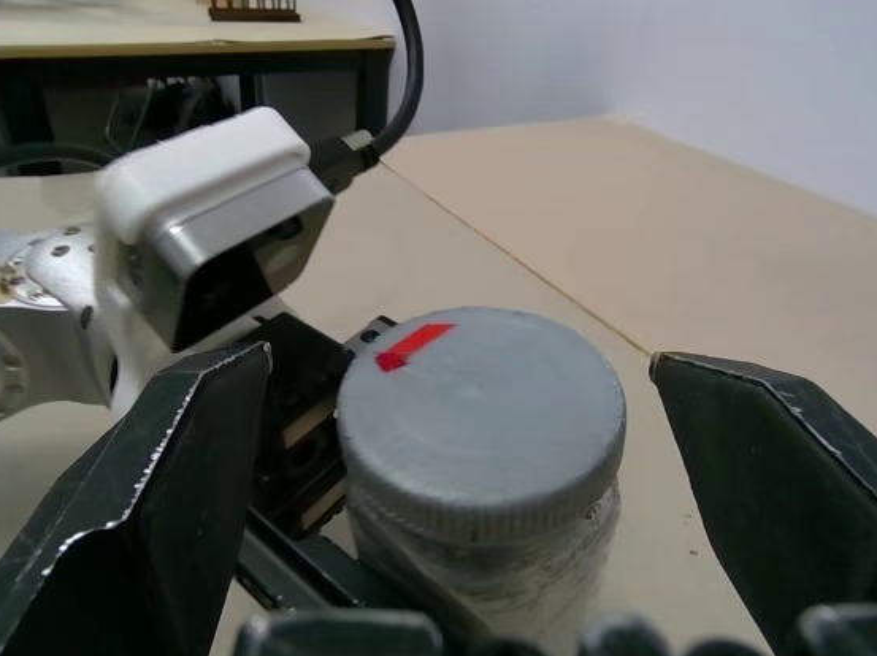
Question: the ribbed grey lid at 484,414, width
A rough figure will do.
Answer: about 5 centimeters

